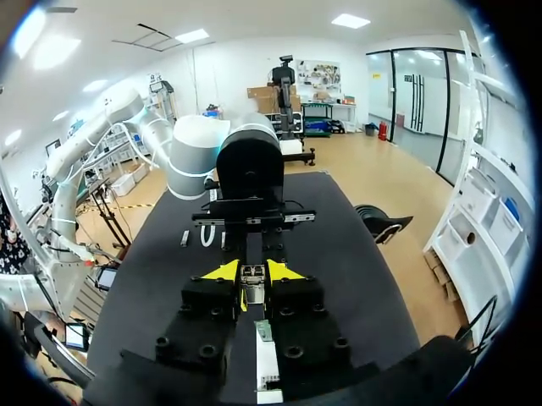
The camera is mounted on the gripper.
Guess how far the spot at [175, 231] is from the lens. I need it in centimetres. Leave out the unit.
48
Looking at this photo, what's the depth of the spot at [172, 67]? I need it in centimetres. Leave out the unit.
270
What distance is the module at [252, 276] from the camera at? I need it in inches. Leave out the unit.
4
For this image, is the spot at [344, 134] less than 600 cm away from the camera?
yes
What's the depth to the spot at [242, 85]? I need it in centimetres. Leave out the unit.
310
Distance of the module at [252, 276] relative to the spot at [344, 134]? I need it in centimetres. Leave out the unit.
436
